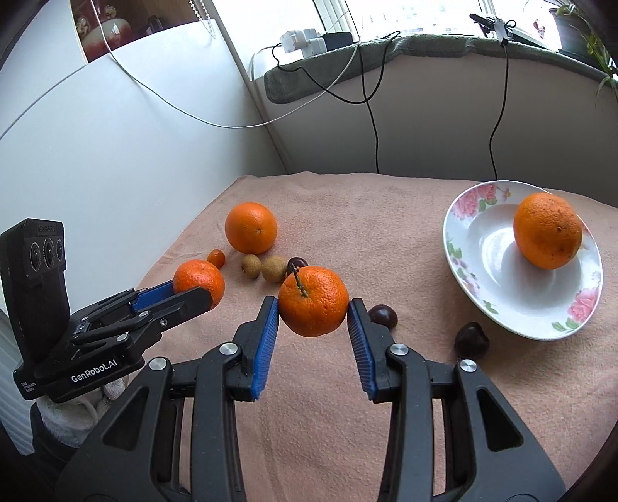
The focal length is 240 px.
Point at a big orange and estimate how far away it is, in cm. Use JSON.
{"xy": [314, 299], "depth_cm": 10.8}
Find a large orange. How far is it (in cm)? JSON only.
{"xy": [250, 224], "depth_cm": 26.2}
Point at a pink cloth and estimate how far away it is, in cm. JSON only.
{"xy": [312, 440], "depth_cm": 12.7}
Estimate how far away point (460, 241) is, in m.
0.179
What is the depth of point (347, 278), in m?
0.226
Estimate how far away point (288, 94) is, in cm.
43.2
